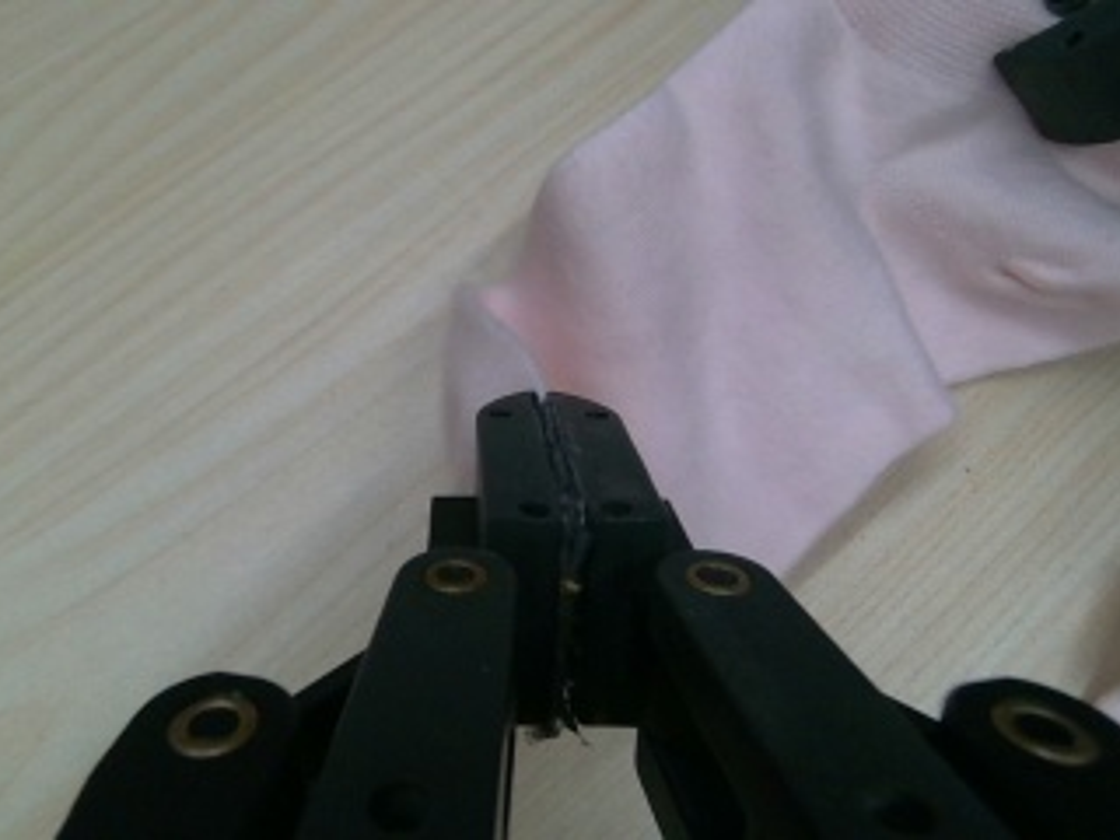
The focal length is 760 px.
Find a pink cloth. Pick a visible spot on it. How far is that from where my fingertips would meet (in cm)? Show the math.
Where the fingertips would meet: at (541, 470), depth ≈ 11.4 cm
Pink cloth: at (824, 246), depth ≈ 12.3 cm
Forward = object depth − fingertip depth = 12.3 − 11.4 = 0.9 cm
Right of the fingertips ≈ 4.7 cm
Down from the fingertips ≈ -3.6 cm
Straight-line distance = √(forward² + right² + down²) = √(0.9² + 4.7² + (-3.6)²) = 6.0 cm
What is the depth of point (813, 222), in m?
0.12
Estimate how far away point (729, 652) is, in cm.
6.3
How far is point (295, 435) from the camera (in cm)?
15.5
